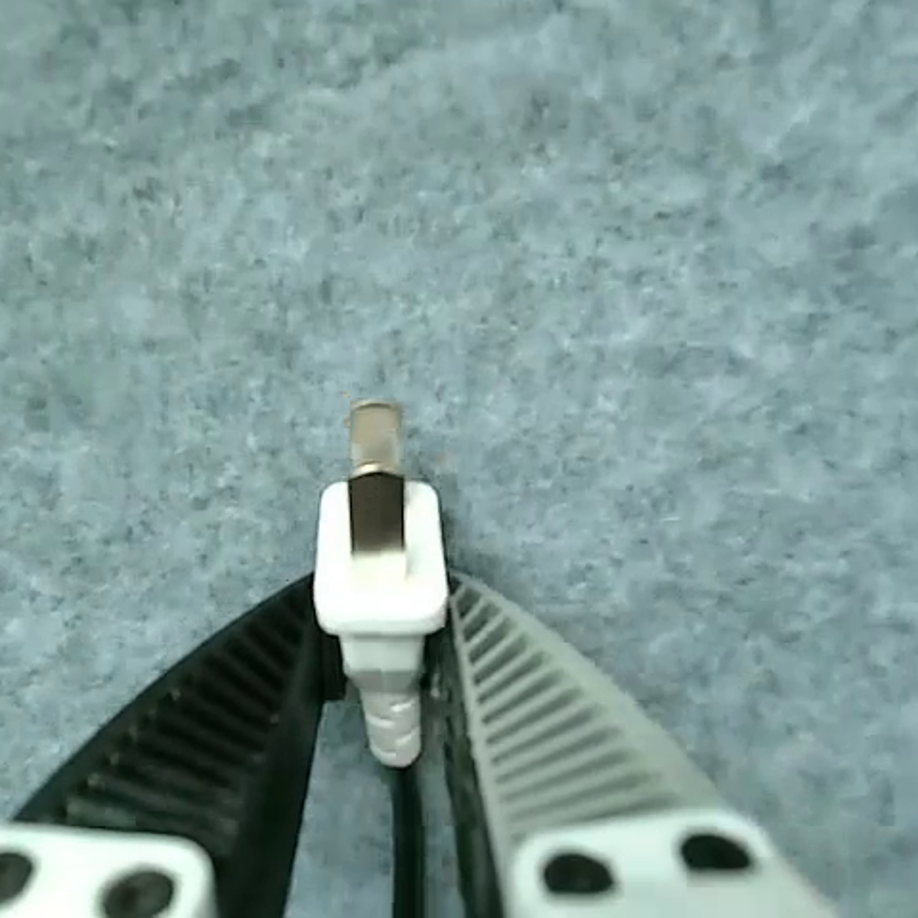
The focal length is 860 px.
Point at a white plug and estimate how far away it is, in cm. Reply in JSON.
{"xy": [379, 572], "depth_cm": 10.6}
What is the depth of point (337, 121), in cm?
10.1
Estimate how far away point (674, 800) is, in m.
0.081
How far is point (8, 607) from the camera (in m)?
0.127
